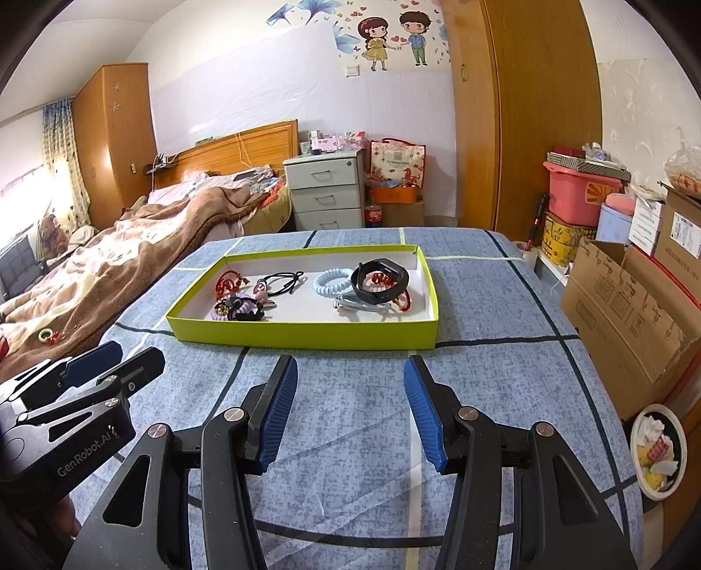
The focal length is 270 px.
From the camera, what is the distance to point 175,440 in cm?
6.4

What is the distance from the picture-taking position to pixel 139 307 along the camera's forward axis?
0.328 metres

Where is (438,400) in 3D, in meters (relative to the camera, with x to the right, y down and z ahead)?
(0.031, 0.036, 0.083)

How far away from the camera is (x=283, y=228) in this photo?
1499 millimetres

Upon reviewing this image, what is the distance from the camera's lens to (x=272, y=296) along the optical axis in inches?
12.39

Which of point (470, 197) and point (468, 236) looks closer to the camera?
point (468, 236)

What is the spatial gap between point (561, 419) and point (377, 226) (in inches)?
60.42

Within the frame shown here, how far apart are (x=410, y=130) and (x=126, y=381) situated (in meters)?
1.852

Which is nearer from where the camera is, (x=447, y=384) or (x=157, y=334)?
(x=447, y=384)

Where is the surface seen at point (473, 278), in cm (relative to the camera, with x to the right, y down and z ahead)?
(15.5, -2.0, 31.0)

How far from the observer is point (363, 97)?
55.65 inches

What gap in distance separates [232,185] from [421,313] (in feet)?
5.039

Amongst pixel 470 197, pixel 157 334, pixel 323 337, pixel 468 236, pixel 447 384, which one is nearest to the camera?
pixel 447 384

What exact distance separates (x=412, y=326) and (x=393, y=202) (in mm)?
1495

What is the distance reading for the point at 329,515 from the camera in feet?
0.385

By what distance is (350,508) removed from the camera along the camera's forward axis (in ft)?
0.397

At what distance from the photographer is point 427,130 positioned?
1.463 m

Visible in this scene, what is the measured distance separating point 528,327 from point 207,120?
2.365m

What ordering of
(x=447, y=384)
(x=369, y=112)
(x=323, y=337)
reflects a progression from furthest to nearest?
(x=369, y=112), (x=323, y=337), (x=447, y=384)

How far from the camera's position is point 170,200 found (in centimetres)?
152.9

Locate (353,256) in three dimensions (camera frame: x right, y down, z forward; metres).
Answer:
(0.007, -0.049, 0.343)

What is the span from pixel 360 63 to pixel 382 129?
511 mm
